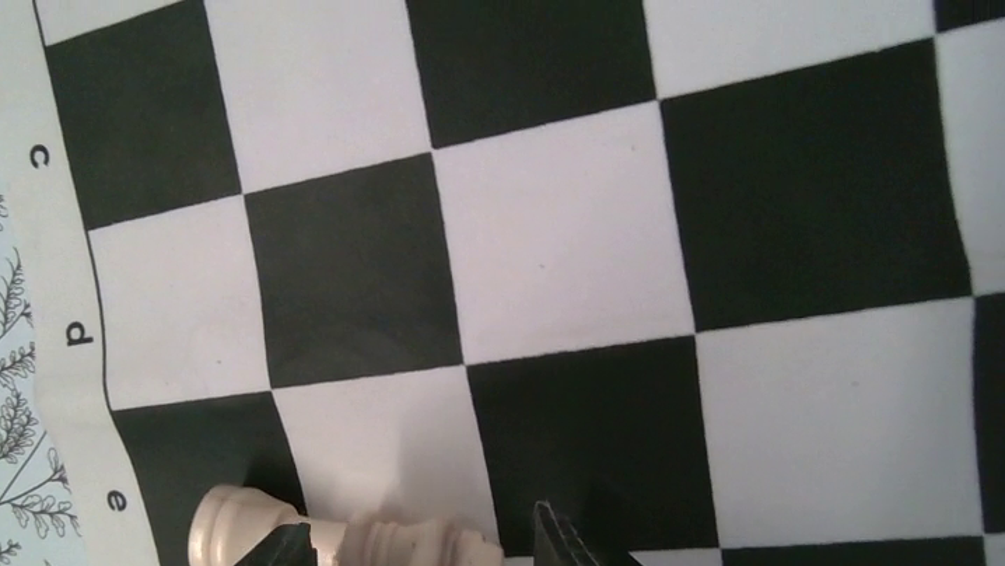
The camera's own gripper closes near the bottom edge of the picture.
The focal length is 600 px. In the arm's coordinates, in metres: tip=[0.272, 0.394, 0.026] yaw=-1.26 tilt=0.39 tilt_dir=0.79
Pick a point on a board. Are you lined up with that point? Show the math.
Board: pixel (473, 259)
Spot straight below the gripper: (439, 552)
Offset right in the picture ≈ 0.004 m
Offset up in the picture ≈ 0.047 m
Picture right, in the arm's axes = (cos(yaw), sin(yaw)) = (cos(-1.26), sin(-1.26)) = (0.306, -0.952)
Picture up, in the arm's axes = (-sin(yaw), cos(yaw)) = (0.952, 0.306)
Move = offset right × picture right + offset up × picture up = 0.004 × (0.306, -0.952) + 0.047 × (0.952, 0.306) = (0.046, 0.011) m
Target = tip + move = (0.272, 0.394) + (0.046, 0.011) = (0.318, 0.405) m
Length of the move = √(0.046² + 0.011²) = 0.047 m
Lined up (within 0.02 m)? 0.047 ≥ 0.02, so no
